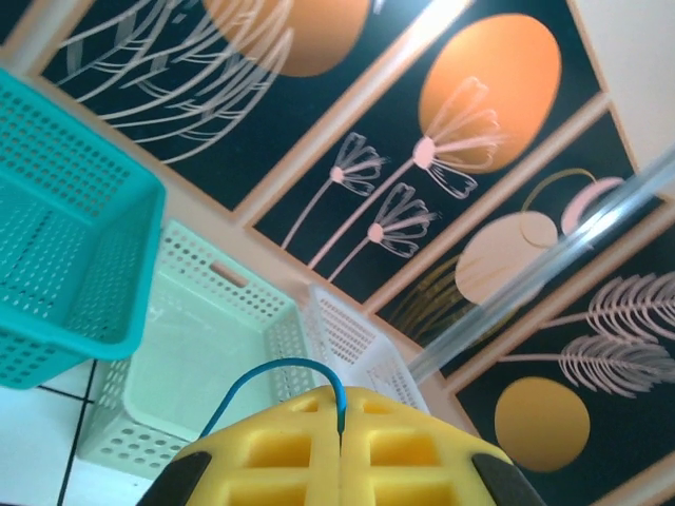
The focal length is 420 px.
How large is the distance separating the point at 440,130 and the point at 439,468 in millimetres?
714

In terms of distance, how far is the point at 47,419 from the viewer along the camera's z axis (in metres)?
0.345

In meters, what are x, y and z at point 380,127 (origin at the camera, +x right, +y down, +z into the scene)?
(0.073, -0.209, 0.678)

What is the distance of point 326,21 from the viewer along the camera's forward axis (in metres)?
0.572

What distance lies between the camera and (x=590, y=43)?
0.697m

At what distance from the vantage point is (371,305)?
0.898m

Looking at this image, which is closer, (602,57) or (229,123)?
(229,123)

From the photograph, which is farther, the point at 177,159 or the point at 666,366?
the point at 666,366

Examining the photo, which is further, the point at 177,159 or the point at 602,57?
the point at 602,57

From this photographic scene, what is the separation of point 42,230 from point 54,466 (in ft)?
0.940

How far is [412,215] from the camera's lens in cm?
79.6

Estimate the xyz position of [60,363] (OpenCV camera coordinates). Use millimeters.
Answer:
(-213, 83, 320)

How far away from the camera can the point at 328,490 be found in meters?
0.056

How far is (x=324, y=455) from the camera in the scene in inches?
2.53

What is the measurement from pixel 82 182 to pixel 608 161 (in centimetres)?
95.3

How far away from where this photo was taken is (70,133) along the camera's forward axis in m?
0.515

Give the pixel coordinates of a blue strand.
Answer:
(276,363)

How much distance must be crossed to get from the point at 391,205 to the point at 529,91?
30.6cm
